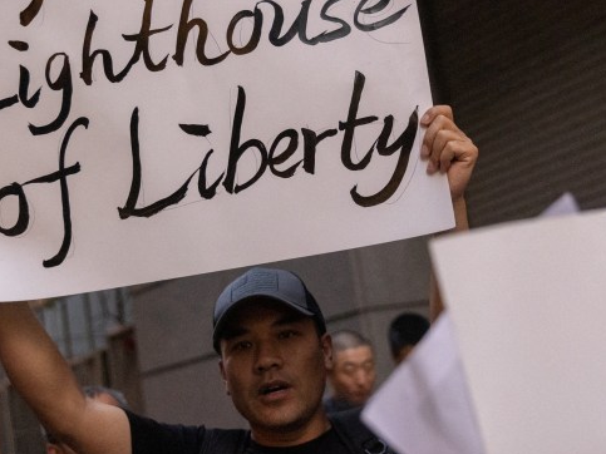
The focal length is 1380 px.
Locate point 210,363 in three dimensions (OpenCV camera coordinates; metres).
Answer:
(-0.65, 0.96, 9.75)

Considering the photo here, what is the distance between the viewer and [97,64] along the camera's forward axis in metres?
3.08

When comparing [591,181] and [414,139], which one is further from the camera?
[591,181]

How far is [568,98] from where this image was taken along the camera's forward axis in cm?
730

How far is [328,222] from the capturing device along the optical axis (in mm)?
3000

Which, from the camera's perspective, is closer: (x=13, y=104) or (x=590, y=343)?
(x=590, y=343)

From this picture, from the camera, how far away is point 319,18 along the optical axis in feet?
10.0

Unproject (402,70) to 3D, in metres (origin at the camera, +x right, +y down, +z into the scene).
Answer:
(0.22, -0.34, 3.03)

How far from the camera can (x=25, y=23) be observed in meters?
3.08

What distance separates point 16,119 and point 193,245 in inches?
18.7

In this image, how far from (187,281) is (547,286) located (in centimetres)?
878

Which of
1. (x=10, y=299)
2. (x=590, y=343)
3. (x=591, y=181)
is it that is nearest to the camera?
(x=590, y=343)

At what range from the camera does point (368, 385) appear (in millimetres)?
6392

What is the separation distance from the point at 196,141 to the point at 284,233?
287 mm

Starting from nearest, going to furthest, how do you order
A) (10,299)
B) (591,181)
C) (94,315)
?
(10,299) → (591,181) → (94,315)

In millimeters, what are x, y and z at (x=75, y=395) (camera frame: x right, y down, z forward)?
(-499, 371, 3051)

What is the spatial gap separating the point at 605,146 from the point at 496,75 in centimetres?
113

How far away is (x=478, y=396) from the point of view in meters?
1.56

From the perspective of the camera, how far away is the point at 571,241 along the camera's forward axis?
5.34 ft

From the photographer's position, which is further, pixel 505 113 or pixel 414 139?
pixel 505 113

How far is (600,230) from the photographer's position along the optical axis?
1.65 meters

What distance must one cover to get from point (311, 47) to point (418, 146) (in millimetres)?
324

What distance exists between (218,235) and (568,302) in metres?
1.48
